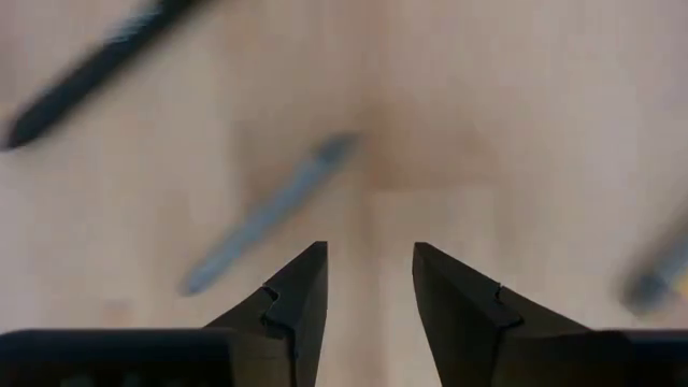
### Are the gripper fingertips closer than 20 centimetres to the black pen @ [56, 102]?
yes

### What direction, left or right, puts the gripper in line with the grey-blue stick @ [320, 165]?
left

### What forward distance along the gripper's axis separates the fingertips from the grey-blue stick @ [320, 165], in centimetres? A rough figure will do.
around 2 centimetres

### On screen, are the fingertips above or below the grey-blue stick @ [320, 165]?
below

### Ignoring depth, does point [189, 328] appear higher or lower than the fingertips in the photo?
lower

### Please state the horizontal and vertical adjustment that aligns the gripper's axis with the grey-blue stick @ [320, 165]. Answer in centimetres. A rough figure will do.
left: 2 centimetres; up: 2 centimetres

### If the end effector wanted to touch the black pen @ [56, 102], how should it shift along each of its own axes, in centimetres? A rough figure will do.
left: 12 centimetres; up: 4 centimetres; forward: 3 centimetres

